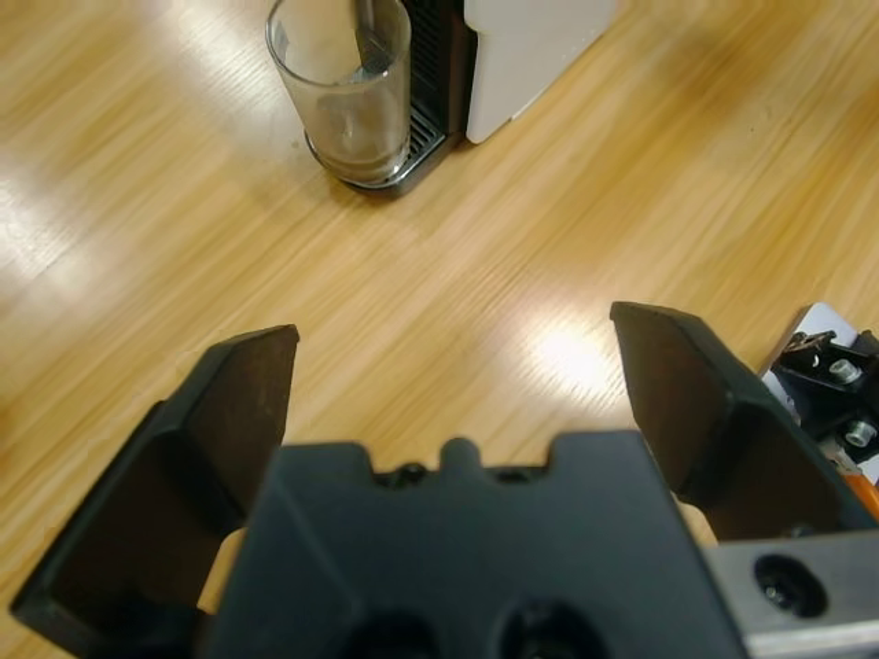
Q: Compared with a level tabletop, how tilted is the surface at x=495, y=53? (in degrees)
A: about 88 degrees
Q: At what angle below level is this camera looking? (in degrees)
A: about 76 degrees
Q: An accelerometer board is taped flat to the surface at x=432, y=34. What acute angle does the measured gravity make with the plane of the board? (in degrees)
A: about 5 degrees
